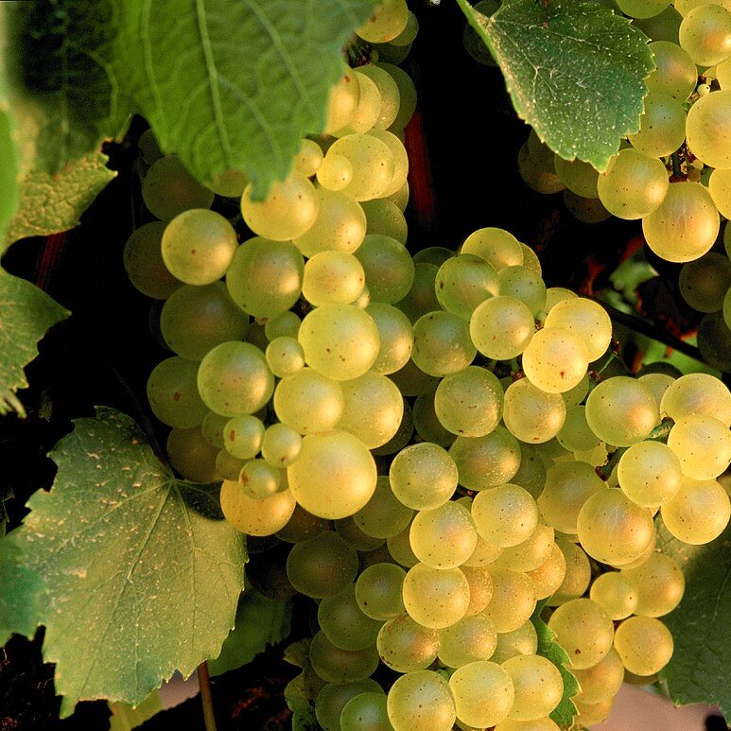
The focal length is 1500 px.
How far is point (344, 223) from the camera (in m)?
0.281
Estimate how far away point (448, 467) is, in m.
0.290
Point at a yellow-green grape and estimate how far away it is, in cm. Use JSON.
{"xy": [332, 476], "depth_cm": 27.2}
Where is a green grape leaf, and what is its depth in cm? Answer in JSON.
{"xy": [127, 565], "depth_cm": 28.5}
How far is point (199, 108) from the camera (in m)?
0.247
